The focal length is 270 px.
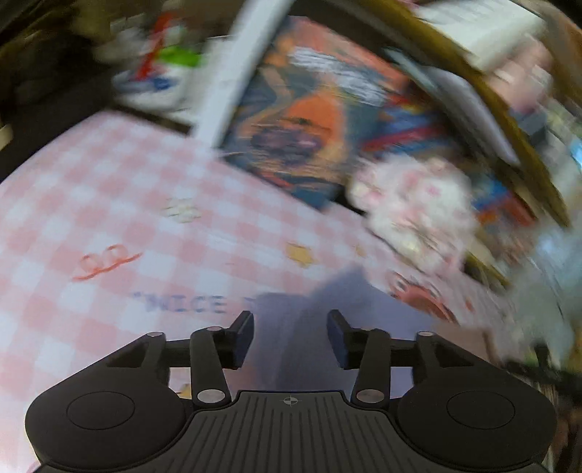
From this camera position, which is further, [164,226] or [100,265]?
[164,226]

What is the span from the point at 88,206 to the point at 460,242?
531 millimetres

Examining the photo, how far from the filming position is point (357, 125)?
1.070 feet

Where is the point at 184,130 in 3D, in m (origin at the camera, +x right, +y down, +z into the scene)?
(-0.171, -0.192, 0.378)

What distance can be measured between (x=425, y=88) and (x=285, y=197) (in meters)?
0.30

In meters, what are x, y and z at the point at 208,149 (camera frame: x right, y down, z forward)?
(-0.122, -0.148, 0.364)

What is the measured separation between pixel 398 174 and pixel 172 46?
1.542 feet

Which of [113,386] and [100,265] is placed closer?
[113,386]

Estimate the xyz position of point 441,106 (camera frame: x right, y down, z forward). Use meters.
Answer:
(0.260, -0.253, 0.372)

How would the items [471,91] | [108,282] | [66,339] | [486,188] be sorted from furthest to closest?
1. [486,188]
2. [471,91]
3. [108,282]
4. [66,339]

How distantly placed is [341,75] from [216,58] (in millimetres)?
198

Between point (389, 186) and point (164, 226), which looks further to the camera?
point (389, 186)

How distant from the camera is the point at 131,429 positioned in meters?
0.04

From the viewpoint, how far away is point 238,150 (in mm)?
350

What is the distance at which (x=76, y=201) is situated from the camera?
7.75 inches

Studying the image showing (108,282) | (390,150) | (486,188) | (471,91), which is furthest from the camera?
(486,188)

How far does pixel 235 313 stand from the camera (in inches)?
8.54

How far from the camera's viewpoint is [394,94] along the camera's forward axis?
301mm

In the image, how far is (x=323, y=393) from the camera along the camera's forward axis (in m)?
0.06

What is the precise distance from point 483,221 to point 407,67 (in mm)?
439

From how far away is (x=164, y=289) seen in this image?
197mm

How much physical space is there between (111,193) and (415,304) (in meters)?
0.41

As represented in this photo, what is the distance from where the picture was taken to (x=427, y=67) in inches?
13.33
